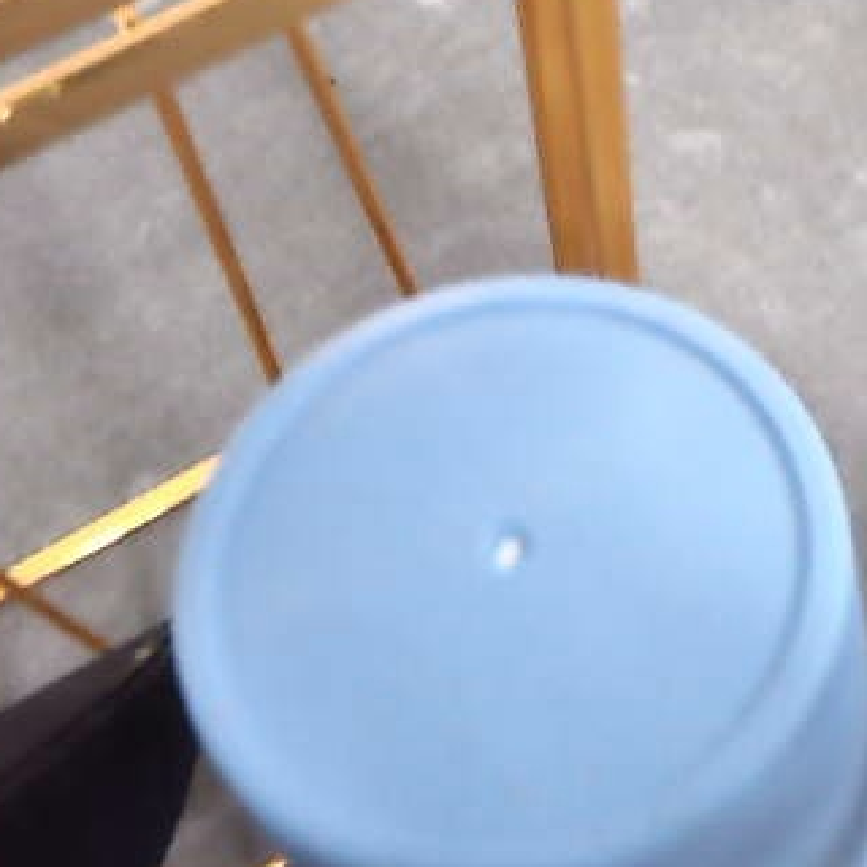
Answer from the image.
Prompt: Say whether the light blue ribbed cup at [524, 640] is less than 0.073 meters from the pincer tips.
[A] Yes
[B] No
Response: A

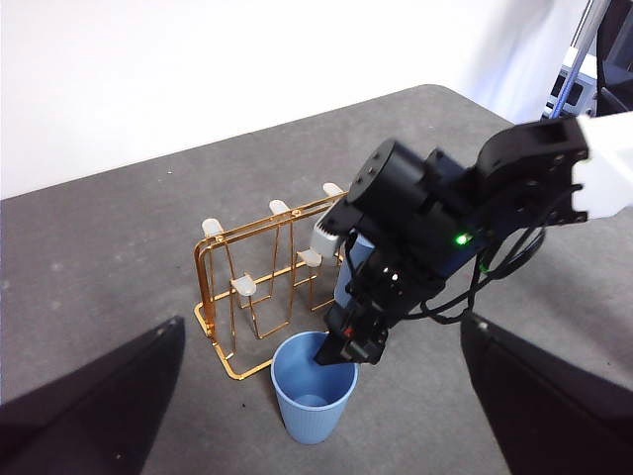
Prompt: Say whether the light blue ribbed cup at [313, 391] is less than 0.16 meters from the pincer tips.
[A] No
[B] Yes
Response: A

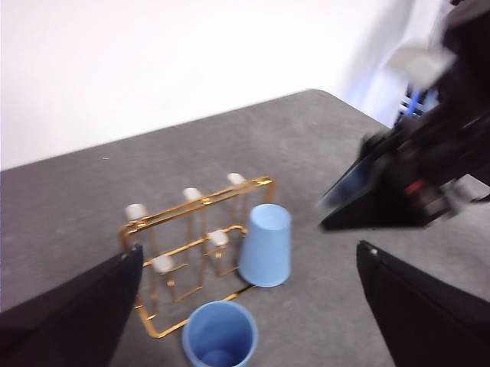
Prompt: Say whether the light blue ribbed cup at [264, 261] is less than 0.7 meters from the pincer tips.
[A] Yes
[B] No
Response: A

